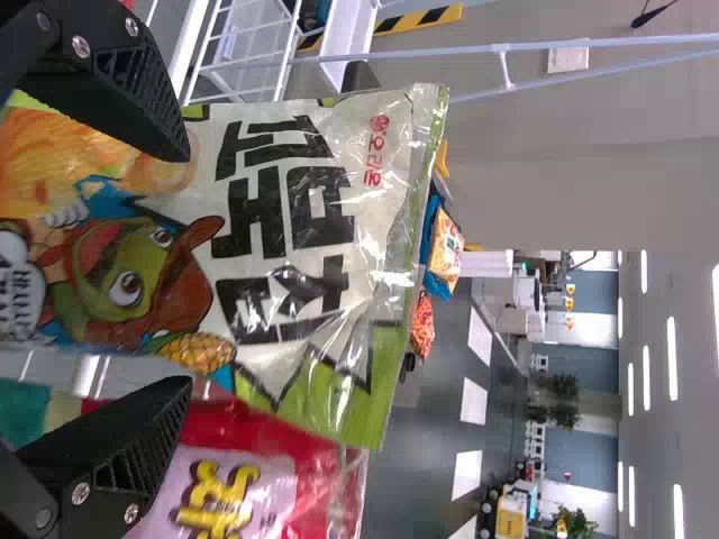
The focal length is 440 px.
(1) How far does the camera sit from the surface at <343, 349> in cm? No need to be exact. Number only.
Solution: 18
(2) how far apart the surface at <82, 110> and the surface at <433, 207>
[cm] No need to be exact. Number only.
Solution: 117
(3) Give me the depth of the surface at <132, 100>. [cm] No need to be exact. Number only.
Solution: 12
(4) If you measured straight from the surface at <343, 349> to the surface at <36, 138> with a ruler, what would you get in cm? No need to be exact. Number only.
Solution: 16
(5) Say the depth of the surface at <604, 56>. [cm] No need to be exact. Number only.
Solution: 129
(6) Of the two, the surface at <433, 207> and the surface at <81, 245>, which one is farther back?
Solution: surface at <433, 207>
